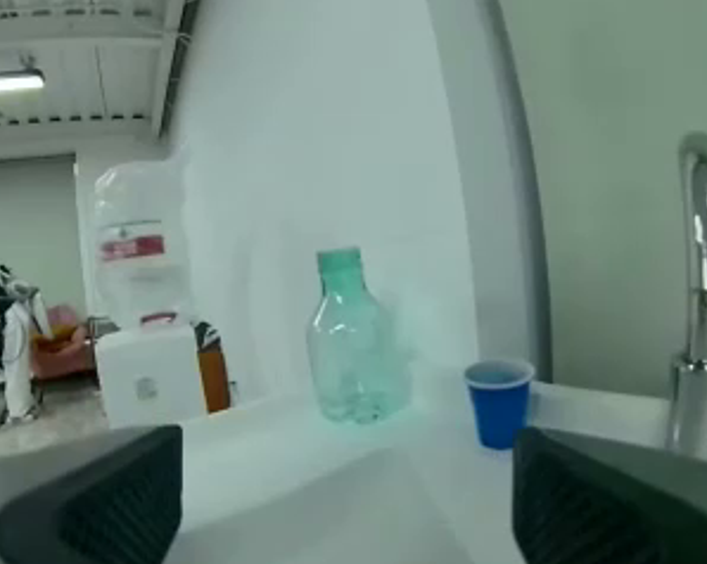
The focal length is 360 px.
Query: Please determine whether the small blue cup at (494, 404) is closer to the camera than the spot at pixel (266, 430). Write 1 for yes and 0 for no.
Result: 1
Query: Do you think the spot at pixel (347, 117) or the spot at pixel (537, 74) is closer to the camera?
Result: spot at pixel (537, 74)
Query: The spot at pixel (221, 553) is how far from the camera? Use centimetres. A rough figure will do.
Result: 24
